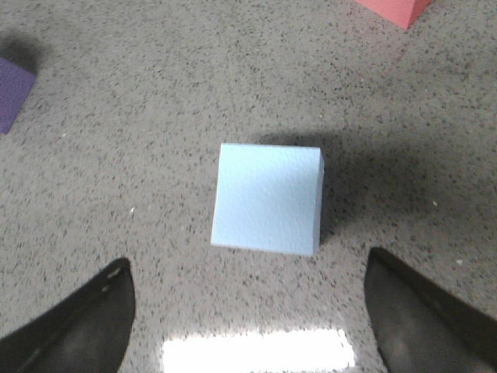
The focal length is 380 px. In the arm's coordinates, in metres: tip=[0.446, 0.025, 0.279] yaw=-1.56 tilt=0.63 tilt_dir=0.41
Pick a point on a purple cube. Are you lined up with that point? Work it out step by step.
Purple cube: pixel (16, 81)
Spot straight below the gripper: (318, 269)
Error right in the picture ≈ -0.245 m
Error up in the picture ≈ 0.164 m
Picture right, in the arm's axes = (cos(yaw), sin(yaw)) = (cos(-1.56), sin(-1.56)) = (0.011, -1.000)
Picture up, in the arm's axes = (-sin(yaw), cos(yaw)) = (1.000, 0.011)
Move = error right × picture right + error up × picture up = -0.245 × (0.011, -1.000) + 0.164 × (1.000, 0.011) = (0.161, 0.247) m
Target = tip + move = (0.446, 0.025) + (0.161, 0.247) = (0.607, 0.272) m
Length of the move = √(0.161² + 0.247²) = 0.295 m
Lined up (within 0.02 m)? 0.295 ≥ 0.02, so no
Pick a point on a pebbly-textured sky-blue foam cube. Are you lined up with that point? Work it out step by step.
Pebbly-textured sky-blue foam cube: pixel (269, 184)
Spot straight below the gripper: (318, 269)
Error right in the picture ≈ -0.017 m
Error up in the picture ≈ 0.049 m
Picture right, in the arm's axes = (cos(yaw), sin(yaw)) = (cos(-1.56), sin(-1.56)) = (0.011, -1.000)
Picture up, in the arm's axes = (-sin(yaw), cos(yaw)) = (1.000, 0.011)
Move = error right × picture right + error up × picture up = -0.017 × (0.011, -1.000) + 0.049 × (1.000, 0.011) = (0.049, 0.018) m
Target = tip + move = (0.446, 0.025) + (0.049, 0.018) = (0.495, 0.043) m
Length of the move = √(0.049² + 0.018²) = 0.052 m
Lined up (within 0.02 m)? 0.052 ≥ 0.02, so no
